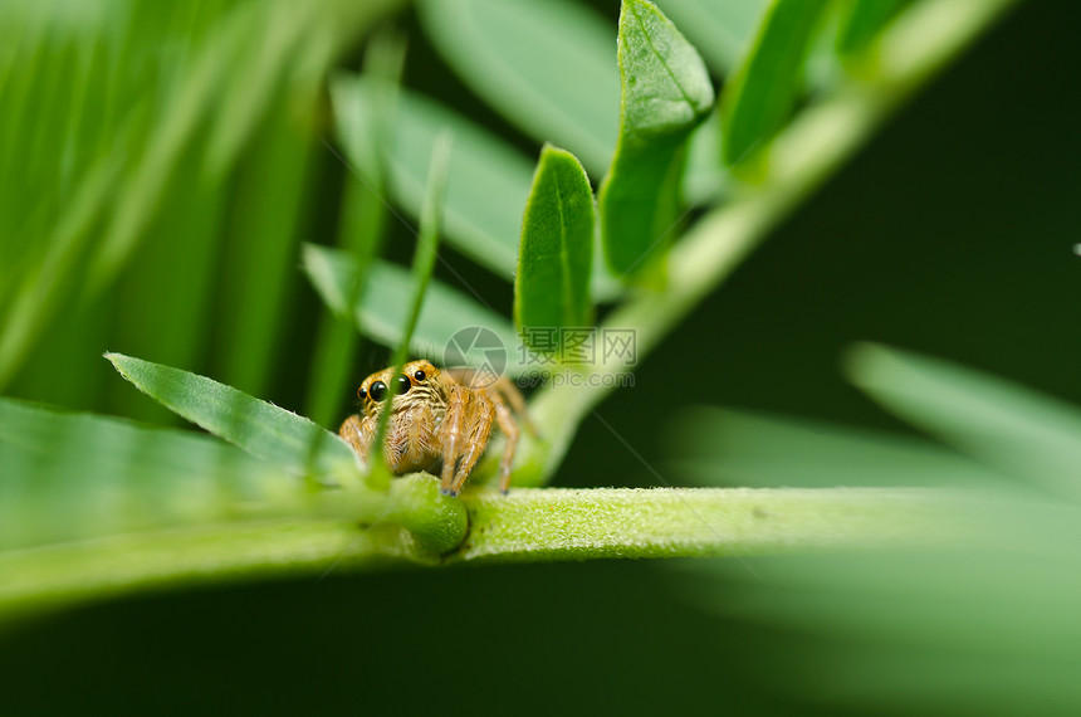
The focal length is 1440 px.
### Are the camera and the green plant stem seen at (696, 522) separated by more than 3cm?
Yep

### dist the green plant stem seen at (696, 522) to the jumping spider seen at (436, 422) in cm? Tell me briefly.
Just about 1.4cm.

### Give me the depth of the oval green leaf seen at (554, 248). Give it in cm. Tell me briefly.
That's 4.9cm.

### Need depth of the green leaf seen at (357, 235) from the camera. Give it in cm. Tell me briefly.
Around 4.5cm.

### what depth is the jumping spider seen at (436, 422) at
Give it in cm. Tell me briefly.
Around 5.6cm.

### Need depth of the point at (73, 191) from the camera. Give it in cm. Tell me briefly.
Its depth is about 5.2cm.

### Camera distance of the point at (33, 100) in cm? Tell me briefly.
The depth is 5.3cm.

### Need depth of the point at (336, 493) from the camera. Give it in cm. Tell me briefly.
4.8cm or so.

